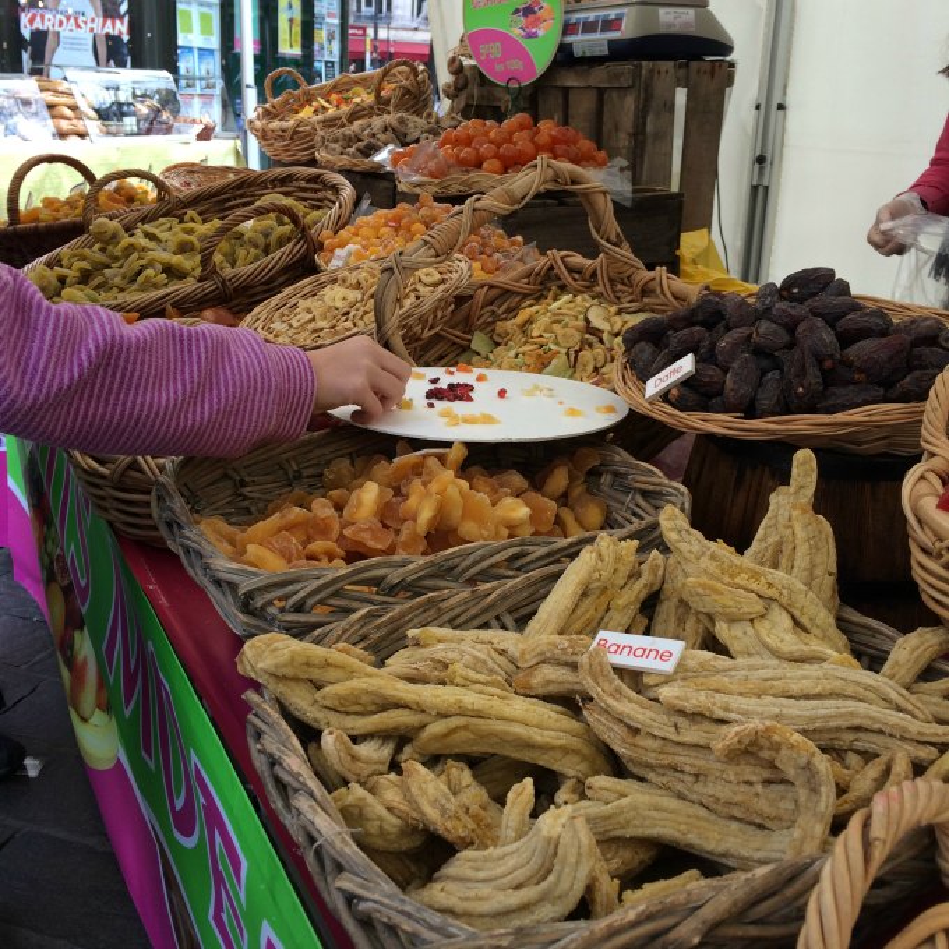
Is the spot at (489, 642) more in the foreground than the pile of orange fruit at (503, 148)?
1. No 2. Yes
=> 2
Depth check: which is nearer the camera, the white oval plate at (511, 412) or the spot at (920, 258)?
1. the white oval plate at (511, 412) 2. the spot at (920, 258)
=> 1
What depth would a depth sensor at the camera report for the wicker basket at (380, 572)?
1. 998 millimetres 2. 1734 millimetres
=> 1
What's the straight distance from the wicker basket at (380, 572) over to the dried date at (878, 359)?
1. 125 millimetres 2. 406 millimetres 3. 226 millimetres
=> 2
Can you tell how far the dried date at (878, 359) is from the camera?
1. 546 millimetres 2. 1098 millimetres
=> 2
Camera-to-spot at (896, 451) range?
1. 665 millimetres 2. 1083 millimetres
=> 2
Range to the spot at (148, 419)?
1. 1743 millimetres 2. 640 millimetres 3. 388 millimetres 4. 1056 millimetres
=> 4
